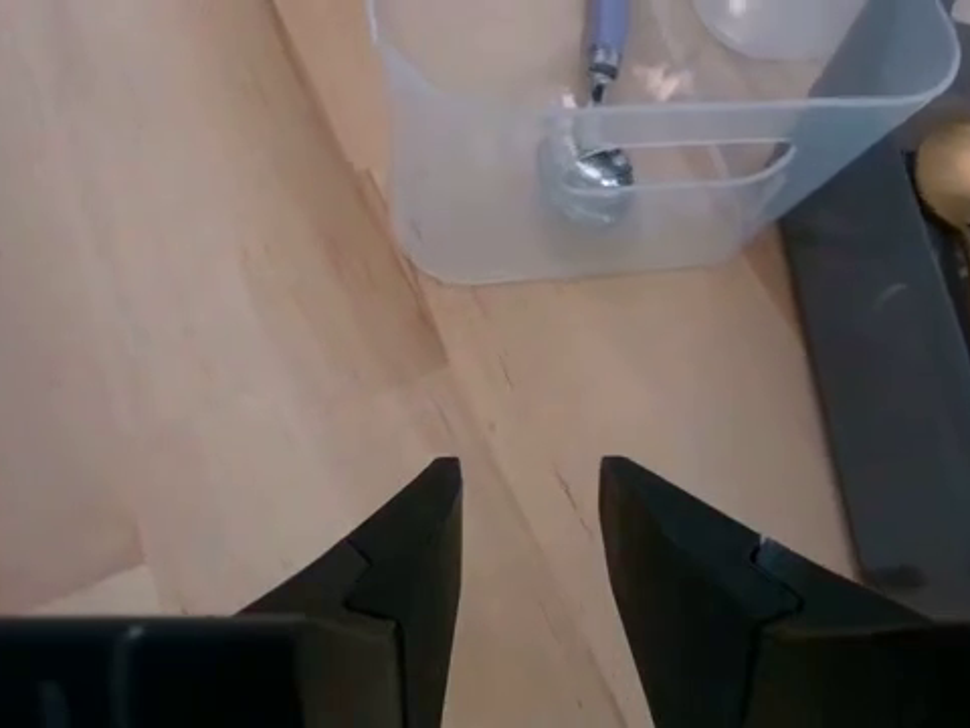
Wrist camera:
> What's the left/right, up/down, in/out move that gets the jaws onto the gold spoon seen at (964,162)?
16.2 centimeters to the right / 4.2 centimeters up / 14.7 centimeters forward.
